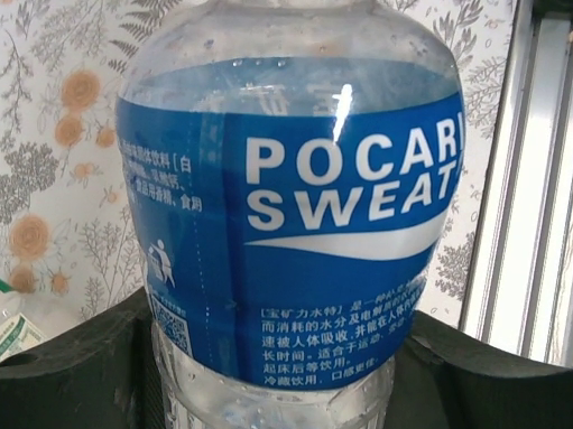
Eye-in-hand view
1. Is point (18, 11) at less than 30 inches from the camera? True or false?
true
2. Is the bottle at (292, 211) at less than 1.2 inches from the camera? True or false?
false
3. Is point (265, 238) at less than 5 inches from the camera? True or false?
true
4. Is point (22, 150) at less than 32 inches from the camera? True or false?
true
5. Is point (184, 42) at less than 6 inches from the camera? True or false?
true
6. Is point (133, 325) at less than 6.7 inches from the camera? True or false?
true
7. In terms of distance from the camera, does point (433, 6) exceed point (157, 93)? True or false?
true
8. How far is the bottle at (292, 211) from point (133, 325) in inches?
2
